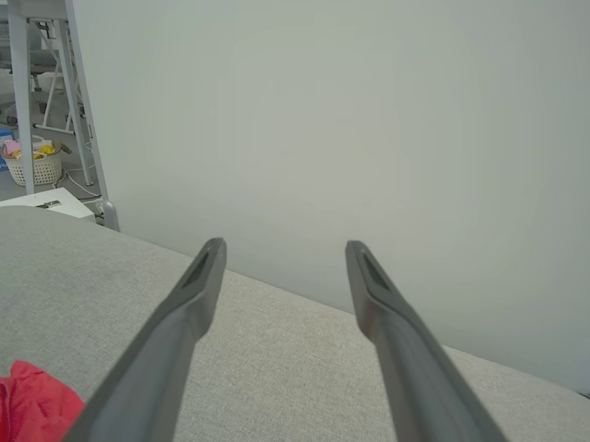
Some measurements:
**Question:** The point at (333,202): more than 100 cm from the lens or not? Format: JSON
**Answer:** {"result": false}

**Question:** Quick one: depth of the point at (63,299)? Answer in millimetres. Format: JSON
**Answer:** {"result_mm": 358}

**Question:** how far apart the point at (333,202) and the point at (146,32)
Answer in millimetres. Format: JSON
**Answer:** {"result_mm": 496}

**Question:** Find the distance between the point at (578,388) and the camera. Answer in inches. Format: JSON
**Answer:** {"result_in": 21.5}

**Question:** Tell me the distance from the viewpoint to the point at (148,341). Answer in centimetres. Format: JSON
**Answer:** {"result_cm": 6.5}

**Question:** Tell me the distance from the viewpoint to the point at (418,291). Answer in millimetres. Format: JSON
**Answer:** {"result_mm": 579}

